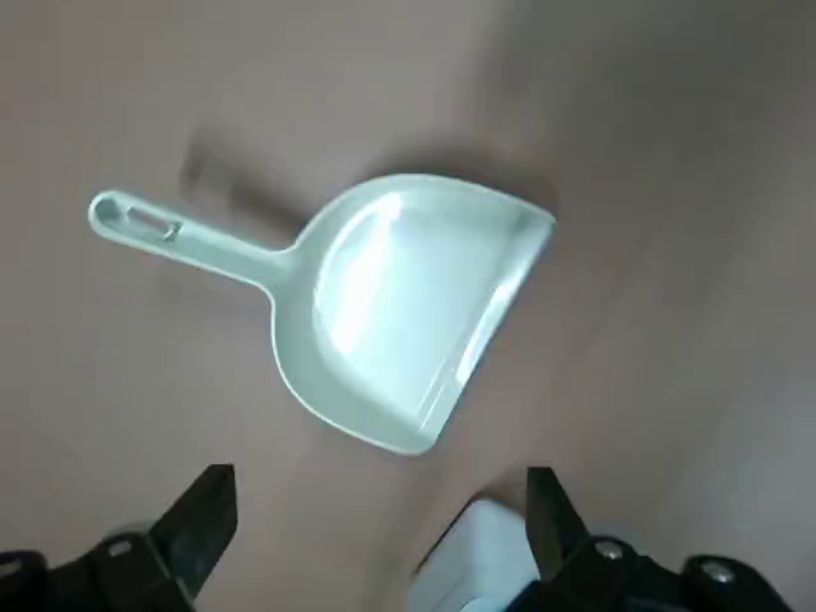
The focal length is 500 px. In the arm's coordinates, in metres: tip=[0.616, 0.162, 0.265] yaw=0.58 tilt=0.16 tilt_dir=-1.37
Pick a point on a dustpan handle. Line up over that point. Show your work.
Dustpan handle: pixel (125, 219)
Where the gripper would land: (424, 286)
Offset right in the picture: about -0.199 m
Offset up in the picture: about 0.062 m
Picture right, in the arm's axes = (cos(yaw), sin(yaw)) = (cos(0.58), sin(0.58)) = (0.836, 0.548)
Picture up, in the arm's axes = (-sin(yaw), cos(yaw)) = (-0.548, 0.836)
Move = offset right * picture right + offset up * picture up = -0.199 * (0.836, 0.548) + 0.062 * (-0.548, 0.836) = (-0.200, -0.057) m
New position = tip + move = (0.616, 0.162) + (-0.200, -0.057) = (0.416, 0.105) m
Distance to move = sqrt((-0.200)^2 + (-0.057)^2) = 0.208 m
Lined up already (within 0.02 m)? 0.208 >= 0.02, so no
